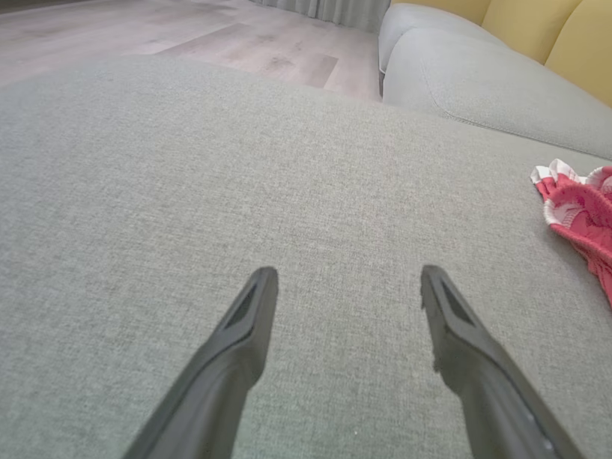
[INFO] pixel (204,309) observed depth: 16.3 cm
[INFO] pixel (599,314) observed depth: 18.2 cm
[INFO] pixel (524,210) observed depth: 24.9 cm
